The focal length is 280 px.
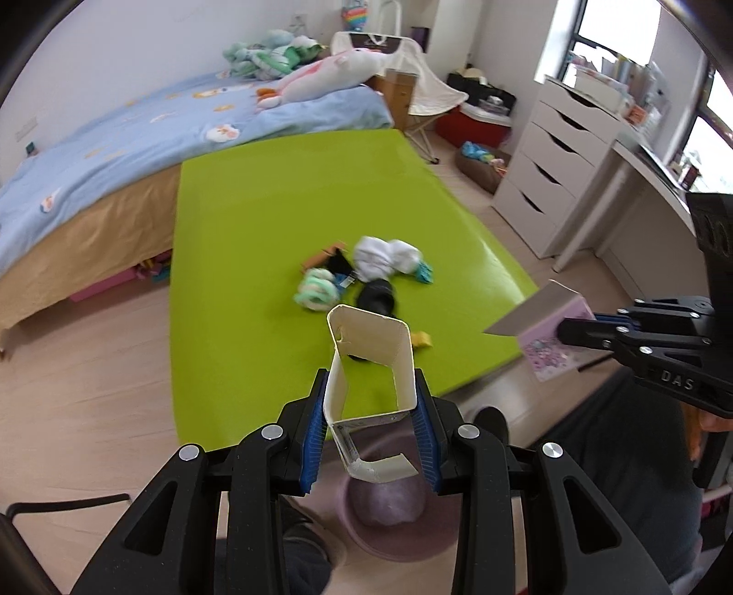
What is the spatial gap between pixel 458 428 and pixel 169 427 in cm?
70.8

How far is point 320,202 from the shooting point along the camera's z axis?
0.39 metres

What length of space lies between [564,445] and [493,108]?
1.75 meters

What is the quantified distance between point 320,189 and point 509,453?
1.403 feet

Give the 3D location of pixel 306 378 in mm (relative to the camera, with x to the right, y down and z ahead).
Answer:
(-57, 61, 243)

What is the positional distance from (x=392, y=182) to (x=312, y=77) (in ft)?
1.39

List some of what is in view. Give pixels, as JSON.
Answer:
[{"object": "open white carton", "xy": [370, 366]}]

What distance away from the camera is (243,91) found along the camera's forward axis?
0.75 m

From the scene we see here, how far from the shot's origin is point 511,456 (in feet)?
0.22

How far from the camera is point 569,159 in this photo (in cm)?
70.6

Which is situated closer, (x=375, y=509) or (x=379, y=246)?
(x=379, y=246)

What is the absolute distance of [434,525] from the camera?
1.256ft

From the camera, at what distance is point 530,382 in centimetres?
69.6

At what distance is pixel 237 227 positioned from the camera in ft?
1.12

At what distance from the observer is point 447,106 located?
1.06 metres

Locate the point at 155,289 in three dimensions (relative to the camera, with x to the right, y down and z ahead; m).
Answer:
(-0.681, -0.067, 0.707)

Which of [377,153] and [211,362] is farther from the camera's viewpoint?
[377,153]

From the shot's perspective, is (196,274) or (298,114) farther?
(298,114)
